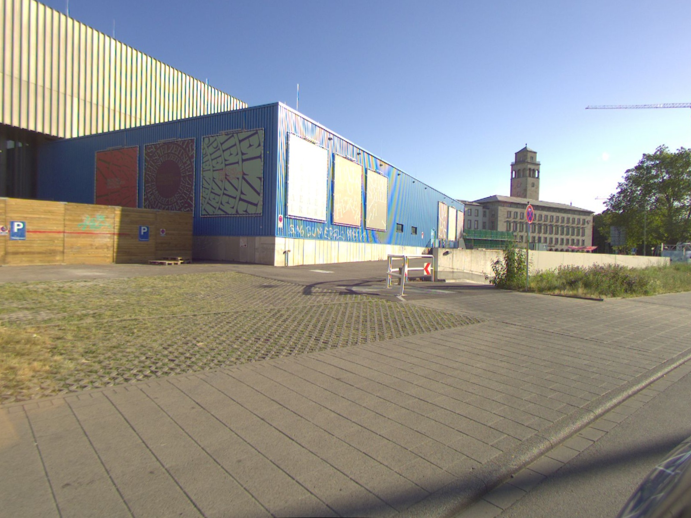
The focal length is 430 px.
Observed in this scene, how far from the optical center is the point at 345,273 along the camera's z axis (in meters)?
20.3

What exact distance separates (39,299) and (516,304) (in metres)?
10.5

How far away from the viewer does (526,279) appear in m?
16.0

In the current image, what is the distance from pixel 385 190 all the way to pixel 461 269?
619 inches

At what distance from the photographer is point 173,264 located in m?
18.2

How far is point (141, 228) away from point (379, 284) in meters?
11.9

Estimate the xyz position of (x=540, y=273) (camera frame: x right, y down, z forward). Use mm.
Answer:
(7394, 505, 16686)

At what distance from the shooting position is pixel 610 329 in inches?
329

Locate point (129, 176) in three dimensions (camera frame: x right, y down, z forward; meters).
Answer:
(-13.78, -5.05, 26.60)

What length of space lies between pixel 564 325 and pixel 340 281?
825cm

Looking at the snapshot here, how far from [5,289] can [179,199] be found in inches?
637

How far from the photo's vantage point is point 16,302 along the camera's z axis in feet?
25.8

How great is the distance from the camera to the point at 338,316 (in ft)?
26.3

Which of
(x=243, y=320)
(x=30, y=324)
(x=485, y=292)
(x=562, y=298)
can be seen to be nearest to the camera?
(x=30, y=324)

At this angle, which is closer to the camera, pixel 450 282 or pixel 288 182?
pixel 450 282

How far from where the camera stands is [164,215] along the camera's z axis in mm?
20557

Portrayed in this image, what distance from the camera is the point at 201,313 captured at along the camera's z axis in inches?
296

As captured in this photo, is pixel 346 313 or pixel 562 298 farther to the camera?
pixel 562 298

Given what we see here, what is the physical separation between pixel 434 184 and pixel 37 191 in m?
37.8

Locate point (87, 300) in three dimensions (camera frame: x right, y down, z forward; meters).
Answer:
(-5.24, 0.80, 8.46)

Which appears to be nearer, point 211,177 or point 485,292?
point 485,292

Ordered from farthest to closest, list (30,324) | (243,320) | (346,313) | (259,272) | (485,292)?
(259,272)
(485,292)
(346,313)
(243,320)
(30,324)

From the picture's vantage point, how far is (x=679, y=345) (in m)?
7.31
